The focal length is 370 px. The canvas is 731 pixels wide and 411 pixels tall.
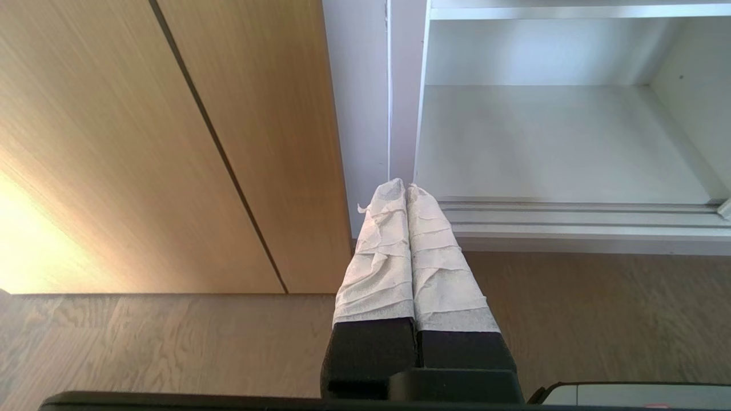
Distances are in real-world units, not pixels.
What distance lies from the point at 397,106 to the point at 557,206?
0.568 meters

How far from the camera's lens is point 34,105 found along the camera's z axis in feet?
1.500

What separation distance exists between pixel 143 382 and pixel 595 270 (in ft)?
3.543

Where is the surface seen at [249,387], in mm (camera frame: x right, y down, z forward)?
(-248, 371, 779)

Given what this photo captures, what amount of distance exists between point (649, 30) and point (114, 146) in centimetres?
141.3

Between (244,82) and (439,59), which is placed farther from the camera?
(439,59)

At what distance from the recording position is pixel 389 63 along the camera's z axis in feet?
1.819

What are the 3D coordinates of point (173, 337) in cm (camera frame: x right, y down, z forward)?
(-44.1, 28.8, 84.2)

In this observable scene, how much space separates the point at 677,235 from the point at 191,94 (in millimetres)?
1067

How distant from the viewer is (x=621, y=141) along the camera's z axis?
42.68 inches

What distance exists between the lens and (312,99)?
45.1cm

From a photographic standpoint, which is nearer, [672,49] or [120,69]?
[120,69]

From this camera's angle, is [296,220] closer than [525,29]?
Yes

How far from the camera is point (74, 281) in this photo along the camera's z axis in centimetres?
83.5

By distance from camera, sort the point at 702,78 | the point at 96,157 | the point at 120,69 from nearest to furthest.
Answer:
the point at 120,69
the point at 96,157
the point at 702,78

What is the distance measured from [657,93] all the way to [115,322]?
1.703 metres

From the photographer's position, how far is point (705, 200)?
940 millimetres

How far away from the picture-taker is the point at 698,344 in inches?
31.58

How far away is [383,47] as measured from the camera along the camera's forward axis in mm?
527

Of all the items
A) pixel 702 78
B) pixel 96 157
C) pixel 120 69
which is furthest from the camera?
pixel 702 78

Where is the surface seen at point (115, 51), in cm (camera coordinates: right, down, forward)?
(-27.4, -17.4, 40.2)

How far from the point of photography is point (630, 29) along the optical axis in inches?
43.65

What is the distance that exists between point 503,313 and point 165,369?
30.07 inches
